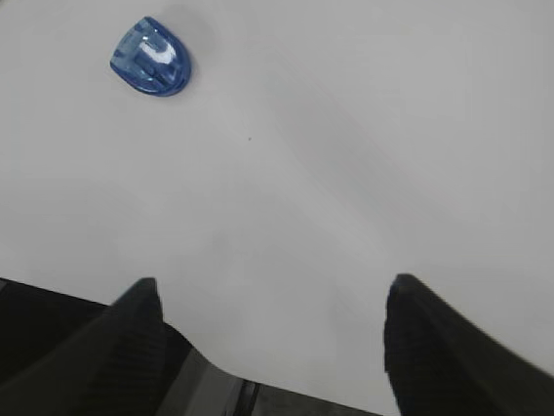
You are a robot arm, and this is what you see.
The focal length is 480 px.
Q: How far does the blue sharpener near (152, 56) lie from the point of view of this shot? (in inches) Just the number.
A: 10.2
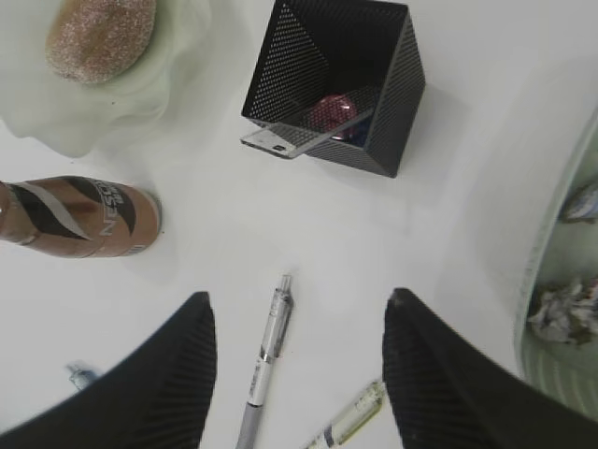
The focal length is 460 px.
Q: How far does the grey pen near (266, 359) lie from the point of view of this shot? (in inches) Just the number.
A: 13.2
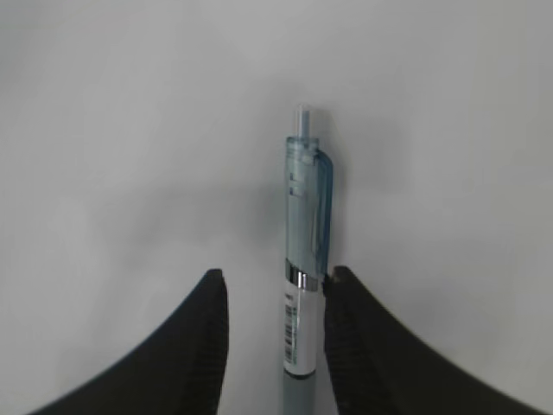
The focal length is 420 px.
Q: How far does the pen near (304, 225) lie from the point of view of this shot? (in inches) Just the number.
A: 5.6
